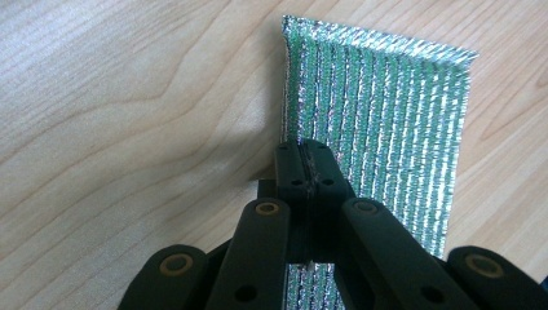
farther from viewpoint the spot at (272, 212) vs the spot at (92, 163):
the spot at (92, 163)
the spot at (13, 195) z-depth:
9.6 cm
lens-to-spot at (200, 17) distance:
10.4 cm
